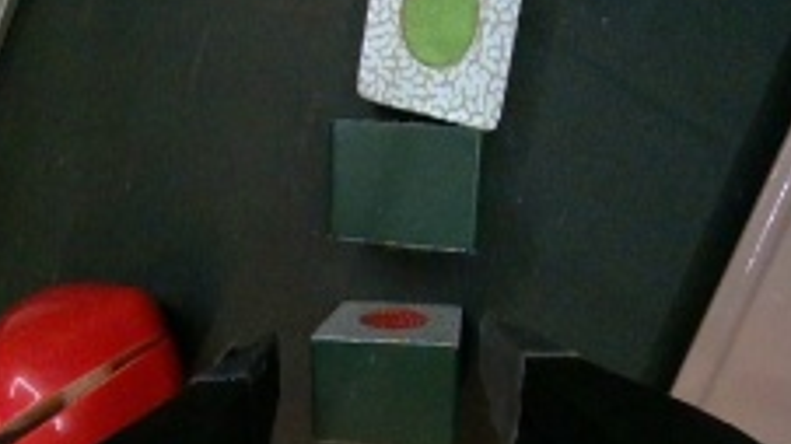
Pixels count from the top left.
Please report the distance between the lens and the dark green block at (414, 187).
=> It's roughly 0.13 m from the lens.
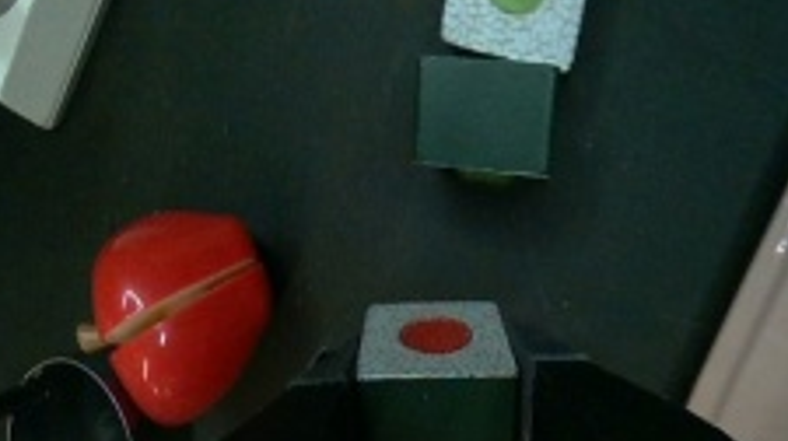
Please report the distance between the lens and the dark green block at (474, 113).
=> It's roughly 0.15 m from the lens.
